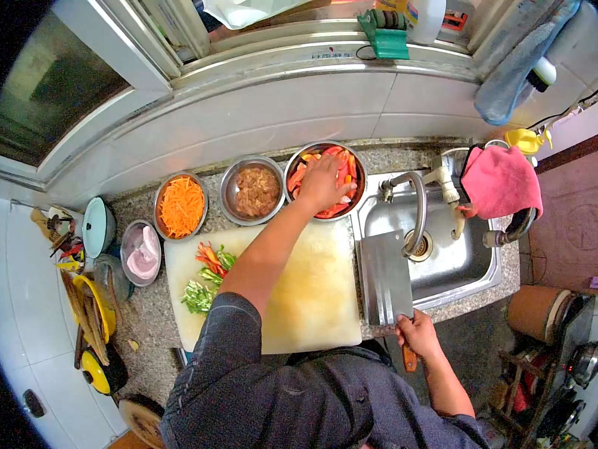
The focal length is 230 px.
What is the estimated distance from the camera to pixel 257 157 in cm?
58.2

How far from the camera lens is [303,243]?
582 mm

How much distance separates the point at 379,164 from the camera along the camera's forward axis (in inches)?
23.91

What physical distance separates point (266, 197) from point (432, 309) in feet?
1.86

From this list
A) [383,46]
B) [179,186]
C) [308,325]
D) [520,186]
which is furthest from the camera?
[179,186]

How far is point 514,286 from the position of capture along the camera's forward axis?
0.52 metres

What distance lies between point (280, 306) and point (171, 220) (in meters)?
0.39

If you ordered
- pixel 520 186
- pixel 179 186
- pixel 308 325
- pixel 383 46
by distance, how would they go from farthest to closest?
pixel 179 186 → pixel 308 325 → pixel 520 186 → pixel 383 46

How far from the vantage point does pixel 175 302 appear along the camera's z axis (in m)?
0.61

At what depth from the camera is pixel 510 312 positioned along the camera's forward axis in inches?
44.55

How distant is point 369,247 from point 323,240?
0.12 m

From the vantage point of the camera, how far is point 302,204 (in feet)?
1.50

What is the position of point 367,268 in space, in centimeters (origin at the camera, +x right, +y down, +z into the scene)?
(15.5, 10.2, 50.7)

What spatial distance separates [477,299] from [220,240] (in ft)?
2.64

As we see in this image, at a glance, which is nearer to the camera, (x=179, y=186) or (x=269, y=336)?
(x=269, y=336)

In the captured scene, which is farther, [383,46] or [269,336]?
[269,336]

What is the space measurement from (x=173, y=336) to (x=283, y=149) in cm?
68.0

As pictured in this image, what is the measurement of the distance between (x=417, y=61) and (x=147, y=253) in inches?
33.81

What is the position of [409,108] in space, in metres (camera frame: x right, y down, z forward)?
(0.319, -0.345, 0.560)

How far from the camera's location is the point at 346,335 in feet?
1.79

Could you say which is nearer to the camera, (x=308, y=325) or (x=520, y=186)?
(x=520, y=186)

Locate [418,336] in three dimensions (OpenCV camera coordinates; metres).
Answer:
(0.226, 0.219, 0.362)

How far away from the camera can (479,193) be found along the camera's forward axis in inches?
15.50
